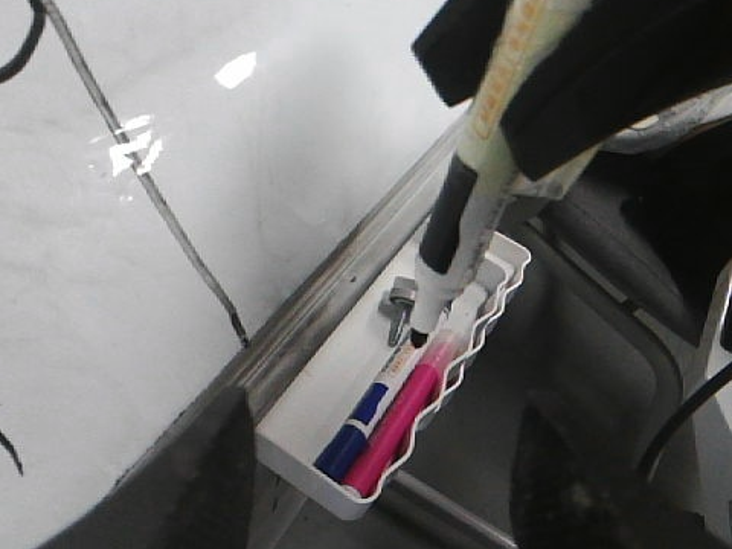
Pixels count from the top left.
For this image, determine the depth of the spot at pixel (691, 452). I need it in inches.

18.8

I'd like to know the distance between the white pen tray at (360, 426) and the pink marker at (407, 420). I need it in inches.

1.2

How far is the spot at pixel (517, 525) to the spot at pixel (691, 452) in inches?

16.2

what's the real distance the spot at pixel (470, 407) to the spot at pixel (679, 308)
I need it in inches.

19.3

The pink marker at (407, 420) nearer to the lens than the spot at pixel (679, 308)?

Yes.

